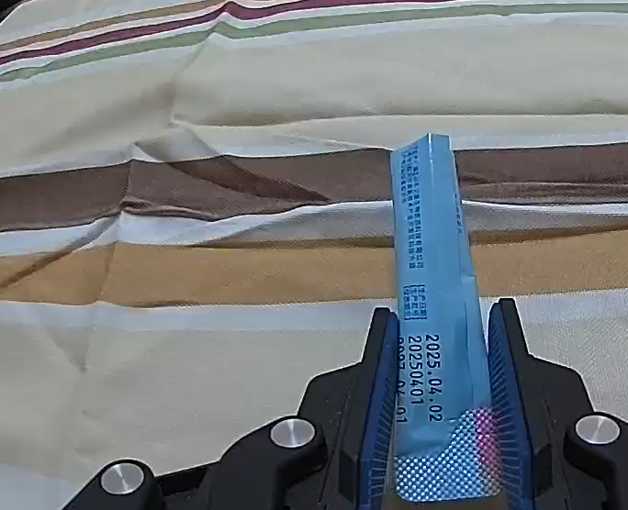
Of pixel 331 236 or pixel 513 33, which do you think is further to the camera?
pixel 513 33

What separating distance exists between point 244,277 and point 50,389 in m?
0.073

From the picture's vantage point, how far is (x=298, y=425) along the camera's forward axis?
82mm

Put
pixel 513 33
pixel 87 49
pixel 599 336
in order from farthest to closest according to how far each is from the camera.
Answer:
pixel 87 49 → pixel 513 33 → pixel 599 336

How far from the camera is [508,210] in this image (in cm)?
16.1

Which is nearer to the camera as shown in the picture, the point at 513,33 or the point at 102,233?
the point at 102,233

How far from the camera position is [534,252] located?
0.150 meters

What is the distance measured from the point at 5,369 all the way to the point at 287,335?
0.100 meters

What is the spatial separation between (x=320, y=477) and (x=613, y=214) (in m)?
0.124

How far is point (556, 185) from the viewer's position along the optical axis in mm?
162

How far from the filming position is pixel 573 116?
0.591ft

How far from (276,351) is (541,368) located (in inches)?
3.12

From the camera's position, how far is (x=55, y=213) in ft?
0.684

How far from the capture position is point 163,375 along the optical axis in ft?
0.504

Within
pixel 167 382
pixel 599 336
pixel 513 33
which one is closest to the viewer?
pixel 599 336

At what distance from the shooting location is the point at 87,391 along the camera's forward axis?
156 mm

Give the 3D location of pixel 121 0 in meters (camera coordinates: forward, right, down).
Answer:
(0.337, -0.137, -0.163)

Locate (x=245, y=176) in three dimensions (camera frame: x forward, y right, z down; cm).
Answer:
(19.5, -2.4, -2.7)

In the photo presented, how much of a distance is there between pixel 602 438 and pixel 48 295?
175 mm

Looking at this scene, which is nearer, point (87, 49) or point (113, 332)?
point (113, 332)

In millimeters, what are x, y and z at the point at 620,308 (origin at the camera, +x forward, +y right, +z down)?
(134, 80, 16)

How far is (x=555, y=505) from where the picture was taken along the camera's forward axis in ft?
0.207

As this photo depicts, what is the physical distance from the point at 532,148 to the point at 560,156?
1.0cm
